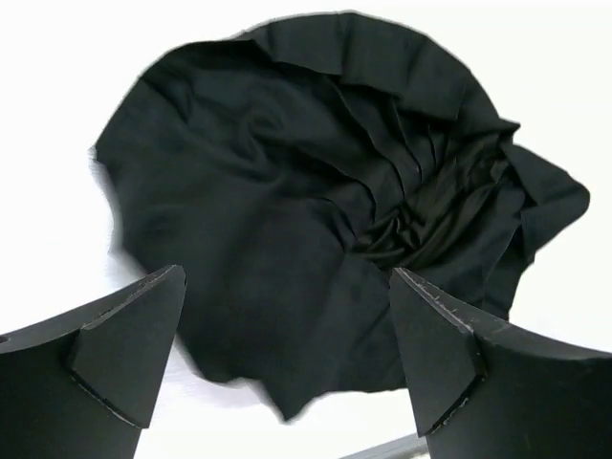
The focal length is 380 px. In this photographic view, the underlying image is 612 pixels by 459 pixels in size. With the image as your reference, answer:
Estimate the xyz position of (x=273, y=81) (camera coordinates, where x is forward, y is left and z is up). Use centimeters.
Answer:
(36.4, 2.5, 14.7)

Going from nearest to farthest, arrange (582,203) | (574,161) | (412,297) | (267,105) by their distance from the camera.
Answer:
1. (412,297)
2. (267,105)
3. (582,203)
4. (574,161)

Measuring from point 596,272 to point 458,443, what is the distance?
71.7 centimetres

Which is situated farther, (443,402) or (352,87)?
(352,87)

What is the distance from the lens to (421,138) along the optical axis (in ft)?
1.468

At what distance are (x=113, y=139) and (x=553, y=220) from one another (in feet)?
1.627

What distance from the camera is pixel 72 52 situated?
294mm

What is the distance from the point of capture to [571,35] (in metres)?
0.566

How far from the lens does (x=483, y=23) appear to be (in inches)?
19.20

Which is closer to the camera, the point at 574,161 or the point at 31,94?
the point at 31,94

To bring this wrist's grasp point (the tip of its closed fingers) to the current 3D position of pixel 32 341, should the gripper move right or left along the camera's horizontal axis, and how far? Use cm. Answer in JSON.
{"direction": "left", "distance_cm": 4.9}

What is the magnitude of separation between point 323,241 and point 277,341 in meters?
0.105

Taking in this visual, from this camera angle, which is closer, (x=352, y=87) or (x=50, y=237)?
(x=50, y=237)

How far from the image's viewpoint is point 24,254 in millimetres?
287

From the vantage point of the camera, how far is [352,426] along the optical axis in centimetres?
43.1

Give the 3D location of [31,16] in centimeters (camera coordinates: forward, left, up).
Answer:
(28.1, 20.2, 16.3)

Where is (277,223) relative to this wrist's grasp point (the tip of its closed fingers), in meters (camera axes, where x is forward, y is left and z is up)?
(0.208, 0.015, 0.026)

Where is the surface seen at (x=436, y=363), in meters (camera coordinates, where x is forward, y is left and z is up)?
(0.098, -0.036, -0.034)

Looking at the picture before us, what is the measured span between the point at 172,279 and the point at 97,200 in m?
0.209

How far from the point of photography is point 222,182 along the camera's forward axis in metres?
0.342

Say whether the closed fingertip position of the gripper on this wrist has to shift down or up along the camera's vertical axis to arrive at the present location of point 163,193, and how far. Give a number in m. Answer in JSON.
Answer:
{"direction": "up", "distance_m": 0.050}

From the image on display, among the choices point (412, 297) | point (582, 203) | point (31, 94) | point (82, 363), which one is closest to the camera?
point (82, 363)

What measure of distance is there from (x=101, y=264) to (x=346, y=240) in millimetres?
226

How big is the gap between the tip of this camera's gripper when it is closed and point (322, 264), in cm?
22.3

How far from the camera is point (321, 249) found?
368 millimetres

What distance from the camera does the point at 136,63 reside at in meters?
0.313

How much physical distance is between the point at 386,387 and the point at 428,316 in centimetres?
37.7
